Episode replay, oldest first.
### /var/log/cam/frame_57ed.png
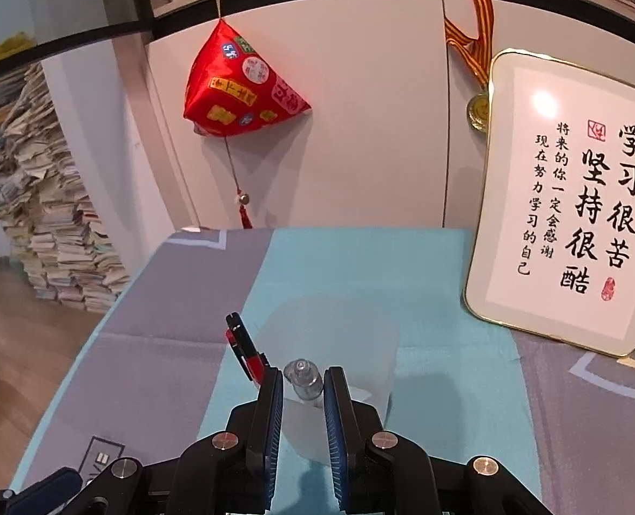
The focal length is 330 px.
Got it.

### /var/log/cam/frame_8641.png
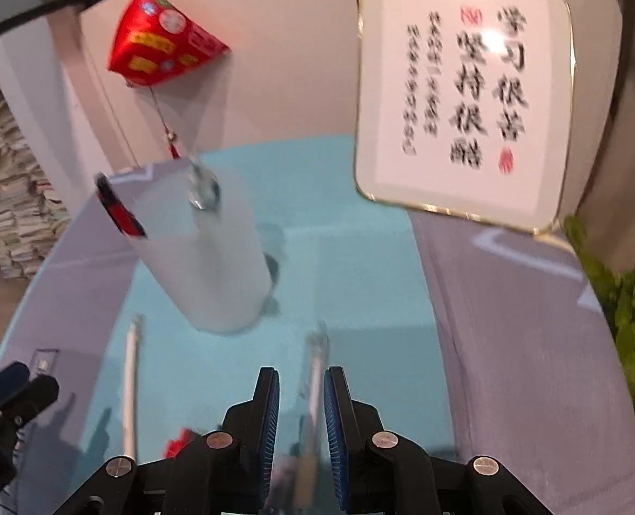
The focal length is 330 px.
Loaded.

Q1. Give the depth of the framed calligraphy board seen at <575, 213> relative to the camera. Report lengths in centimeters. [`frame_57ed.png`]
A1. 21.0 cm

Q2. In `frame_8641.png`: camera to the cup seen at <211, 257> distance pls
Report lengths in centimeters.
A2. 17.0 cm

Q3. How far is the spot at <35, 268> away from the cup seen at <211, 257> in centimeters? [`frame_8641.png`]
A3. 143.8 cm

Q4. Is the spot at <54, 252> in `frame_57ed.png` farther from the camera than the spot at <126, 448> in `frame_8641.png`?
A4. Yes

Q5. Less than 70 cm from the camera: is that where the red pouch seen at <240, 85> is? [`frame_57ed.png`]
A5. Yes

